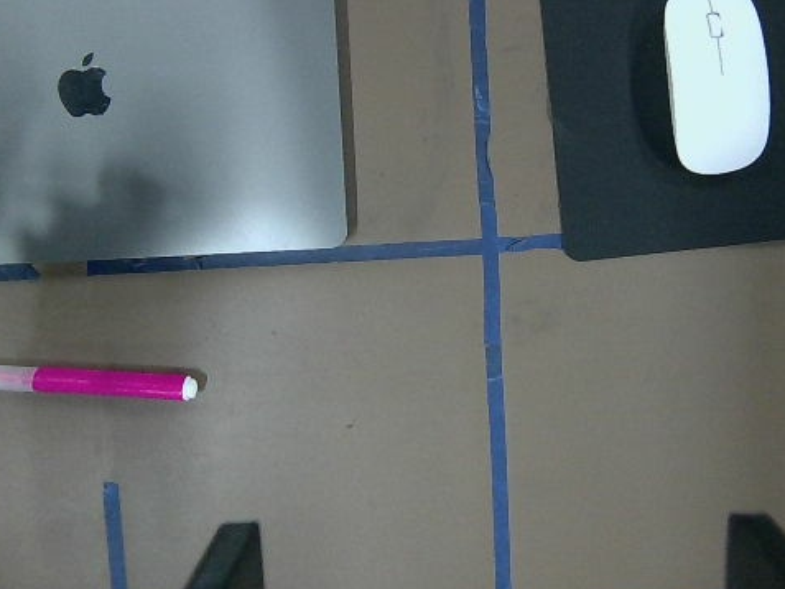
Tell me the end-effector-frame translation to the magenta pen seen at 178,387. left: 16.8 centimetres, then down: 4.9 centimetres, then forward: 29.6 centimetres
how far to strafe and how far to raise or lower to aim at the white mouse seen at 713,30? right: 14.7 centimetres, then up: 16.1 centimetres
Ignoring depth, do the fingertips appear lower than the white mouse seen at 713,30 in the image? yes
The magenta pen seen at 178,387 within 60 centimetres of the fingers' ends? yes
